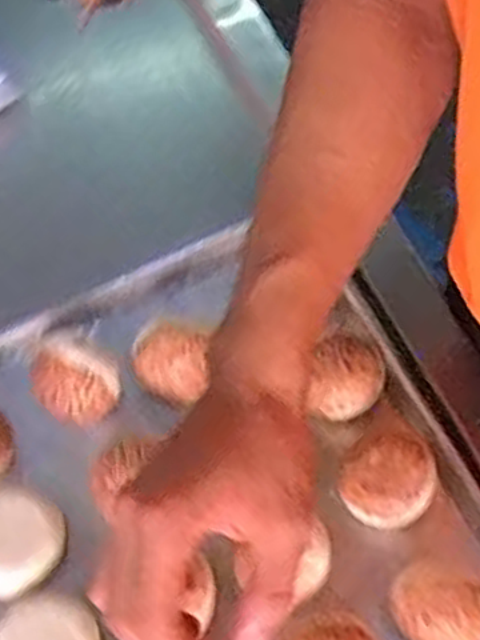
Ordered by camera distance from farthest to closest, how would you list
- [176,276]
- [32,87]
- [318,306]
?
1. [32,87]
2. [176,276]
3. [318,306]

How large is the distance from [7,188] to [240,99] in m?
0.270

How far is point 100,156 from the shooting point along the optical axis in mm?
805

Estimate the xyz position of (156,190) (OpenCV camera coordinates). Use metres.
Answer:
(-0.078, -0.122, 0.863)

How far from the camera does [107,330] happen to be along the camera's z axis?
619 millimetres

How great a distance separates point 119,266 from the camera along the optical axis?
857 mm

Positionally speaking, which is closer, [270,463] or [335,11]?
[270,463]

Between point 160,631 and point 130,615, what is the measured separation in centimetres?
1.4

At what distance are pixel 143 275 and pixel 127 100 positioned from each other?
253mm

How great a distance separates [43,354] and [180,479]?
0.788 ft

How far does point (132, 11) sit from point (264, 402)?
1.726 ft

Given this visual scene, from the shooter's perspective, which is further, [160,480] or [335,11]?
[335,11]

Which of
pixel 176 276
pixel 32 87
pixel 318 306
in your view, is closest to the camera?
pixel 318 306

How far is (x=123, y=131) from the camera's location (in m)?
0.817

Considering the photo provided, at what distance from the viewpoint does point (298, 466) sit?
0.381 metres

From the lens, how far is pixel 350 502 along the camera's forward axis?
0.514 m

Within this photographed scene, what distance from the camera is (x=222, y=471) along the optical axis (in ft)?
1.194

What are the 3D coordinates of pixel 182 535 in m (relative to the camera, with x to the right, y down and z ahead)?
(-0.023, 0.084, 0.357)

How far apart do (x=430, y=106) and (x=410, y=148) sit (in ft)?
0.081

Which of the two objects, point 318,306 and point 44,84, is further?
point 44,84

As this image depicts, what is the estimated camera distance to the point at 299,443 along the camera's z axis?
1.265ft

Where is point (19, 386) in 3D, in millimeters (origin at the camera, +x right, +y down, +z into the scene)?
(-143, 43, 598)

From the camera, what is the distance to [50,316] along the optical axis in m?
0.607
